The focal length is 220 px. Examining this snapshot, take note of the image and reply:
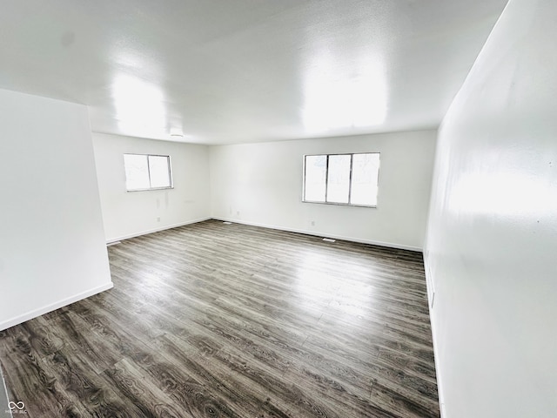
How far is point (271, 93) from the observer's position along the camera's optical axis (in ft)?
7.30

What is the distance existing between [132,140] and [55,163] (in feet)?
9.86

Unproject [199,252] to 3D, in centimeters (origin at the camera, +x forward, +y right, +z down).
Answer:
(454, -160, 87)

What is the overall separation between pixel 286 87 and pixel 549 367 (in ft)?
7.21

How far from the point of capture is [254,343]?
213 centimetres

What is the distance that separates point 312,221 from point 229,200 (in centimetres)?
281

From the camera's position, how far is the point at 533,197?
0.63 metres

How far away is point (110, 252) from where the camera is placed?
4.48 metres

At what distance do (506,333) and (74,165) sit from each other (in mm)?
3882

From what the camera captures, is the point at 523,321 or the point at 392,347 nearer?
the point at 523,321

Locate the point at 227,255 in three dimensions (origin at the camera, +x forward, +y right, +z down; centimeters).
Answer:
(436, -99, 91)

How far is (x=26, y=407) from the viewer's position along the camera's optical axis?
5.06 feet

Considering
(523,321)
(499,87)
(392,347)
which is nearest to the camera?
(523,321)

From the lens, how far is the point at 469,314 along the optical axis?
1.13m

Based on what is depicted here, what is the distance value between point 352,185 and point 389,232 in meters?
1.29

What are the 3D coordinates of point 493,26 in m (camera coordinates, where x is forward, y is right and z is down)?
(1.16, 1.11, -0.94)

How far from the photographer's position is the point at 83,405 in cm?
156

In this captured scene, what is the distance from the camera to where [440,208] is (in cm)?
252

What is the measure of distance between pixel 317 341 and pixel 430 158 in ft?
12.6

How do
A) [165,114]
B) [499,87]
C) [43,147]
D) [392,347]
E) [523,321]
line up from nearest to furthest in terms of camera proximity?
[523,321]
[499,87]
[392,347]
[43,147]
[165,114]

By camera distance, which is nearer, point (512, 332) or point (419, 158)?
point (512, 332)

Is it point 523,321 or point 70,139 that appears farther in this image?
point 70,139

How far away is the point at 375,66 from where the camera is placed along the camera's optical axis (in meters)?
1.61
